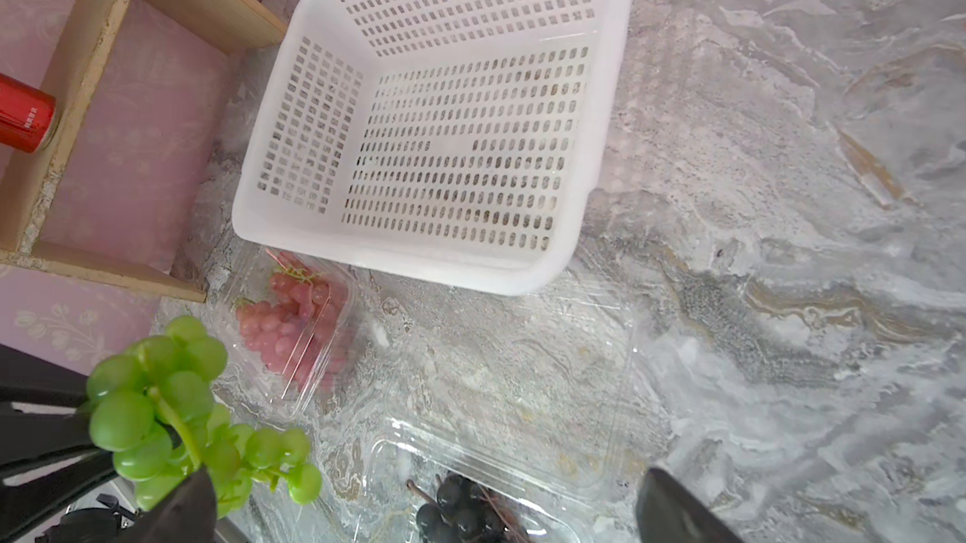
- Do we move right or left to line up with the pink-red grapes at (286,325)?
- left
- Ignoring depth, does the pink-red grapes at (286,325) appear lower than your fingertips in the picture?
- no
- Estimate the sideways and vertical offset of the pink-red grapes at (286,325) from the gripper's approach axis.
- 13.3 centimetres to the left and 18.1 centimetres down
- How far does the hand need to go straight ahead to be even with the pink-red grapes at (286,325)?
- ~29.8 centimetres
